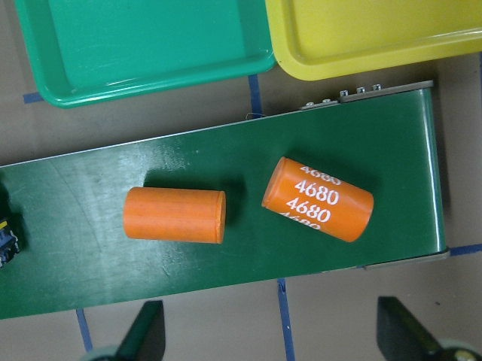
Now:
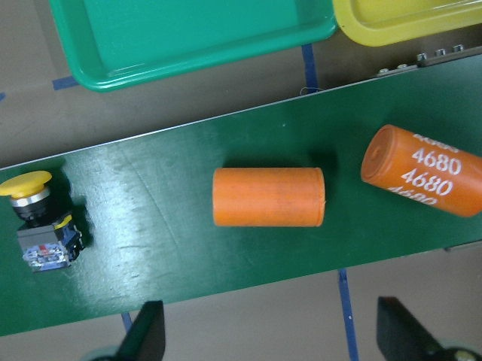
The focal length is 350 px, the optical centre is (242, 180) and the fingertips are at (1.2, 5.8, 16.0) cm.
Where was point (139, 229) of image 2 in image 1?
[69, 238]
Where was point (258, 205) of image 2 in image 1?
[162, 222]
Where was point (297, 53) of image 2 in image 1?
[244, 81]
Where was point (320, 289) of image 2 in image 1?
[259, 299]
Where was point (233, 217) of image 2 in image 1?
[140, 232]
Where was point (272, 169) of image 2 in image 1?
[180, 190]
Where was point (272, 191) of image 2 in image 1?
[175, 210]
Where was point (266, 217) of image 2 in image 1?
[169, 233]
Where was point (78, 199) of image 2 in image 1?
[16, 207]
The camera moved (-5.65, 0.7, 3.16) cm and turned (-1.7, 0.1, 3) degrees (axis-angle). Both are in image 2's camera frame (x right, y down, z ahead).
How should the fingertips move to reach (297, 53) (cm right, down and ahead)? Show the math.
In image 1: (244, 81)
Lens distortion: small
Corrected for the turn = (244, 81) rotated by (1.7, -0.1, -3) degrees = (238, 70)
Shift in x = 238 - 297 = -59 px
Pixels from centre = 238 - 242 = -4 px
Depth = (focal length * move right - pixels from centre * move ahead) / shift = (350 * (-5.65) - (-4) * 3.16) / (-59) = (-1977.5 - (-12.64)) / (-59) = -1964.86 / (-59) = 33.3 cm
Right of the camera = (x - centre x) * depth / focal length = (297 - 242) * 33.3 / 350 = 5.2 cm
Down from the camera = (y - centre y) * depth / focal length = (53 - 180) * 33.3 / 350 = -12.1 cm
Offset = (right, down, depth) - fingertips = (5.2, -12.1, 33.3) - (1.2, 5.8, 16.0) = (4.0, -17.9, 17.3) cm
Between the fingers? no
